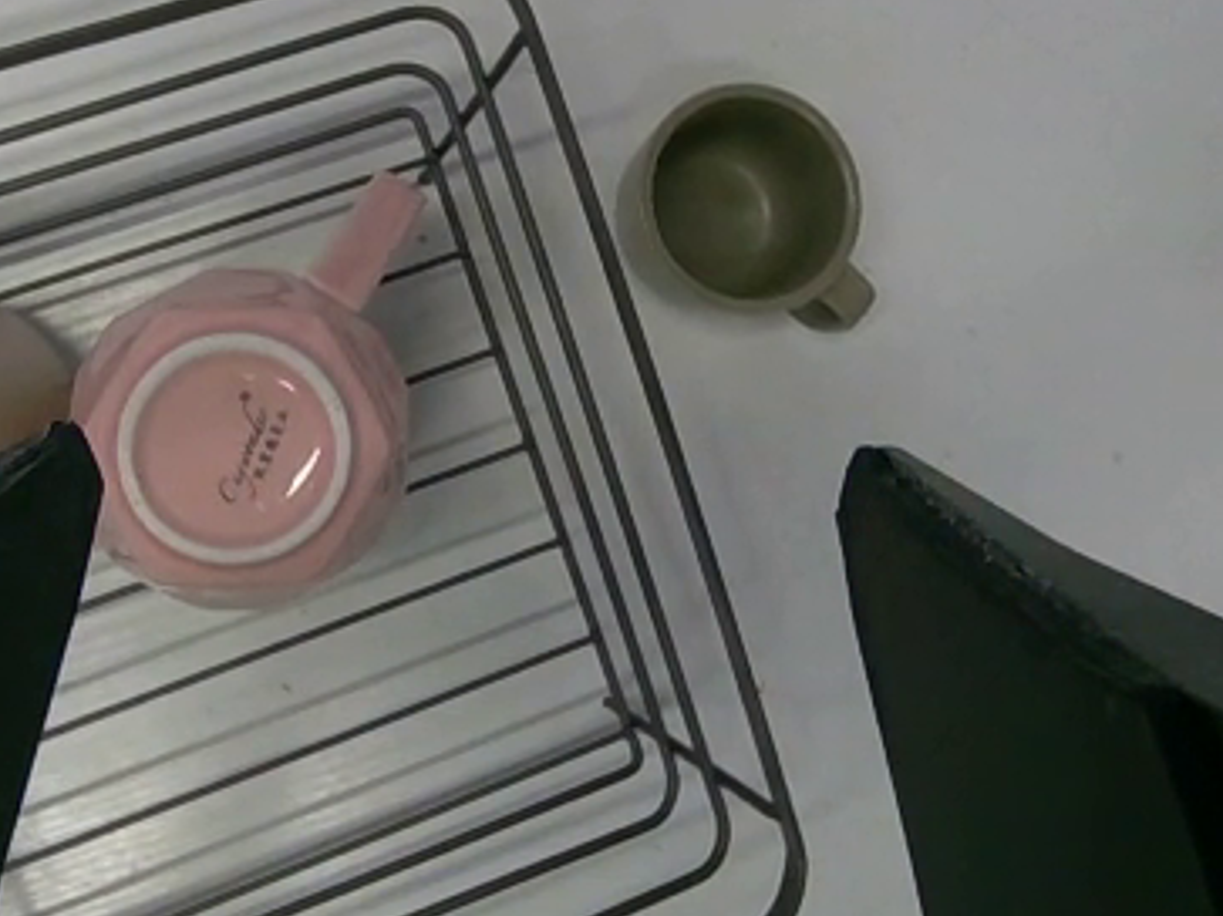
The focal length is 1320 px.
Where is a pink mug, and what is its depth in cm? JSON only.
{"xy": [240, 405], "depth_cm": 27.1}
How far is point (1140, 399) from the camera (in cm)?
44.8
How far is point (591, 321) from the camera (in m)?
0.420
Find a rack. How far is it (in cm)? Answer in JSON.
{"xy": [392, 840], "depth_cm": 40.0}
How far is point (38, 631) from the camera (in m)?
0.134
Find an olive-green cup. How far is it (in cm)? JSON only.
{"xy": [742, 186], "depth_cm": 42.1}
